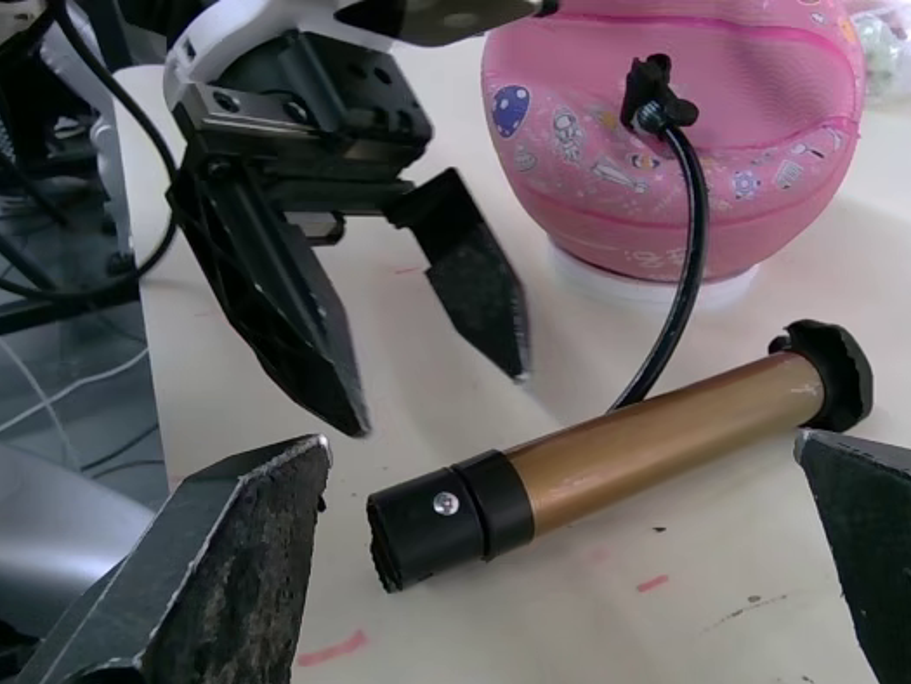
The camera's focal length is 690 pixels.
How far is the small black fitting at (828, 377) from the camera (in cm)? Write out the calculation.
True size ≈ 4.4 cm
Endpoints: (802, 320), (851, 426)
Apparent size = sqrt((851 - 802)^2 + (426 - 320)^2) = 117 px
Distance = focal length * true size / apparent size = 690 * 4.4 / 117 = 25.9 cm
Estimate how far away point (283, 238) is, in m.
0.172
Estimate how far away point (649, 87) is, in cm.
27.5
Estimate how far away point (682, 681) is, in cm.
19.7
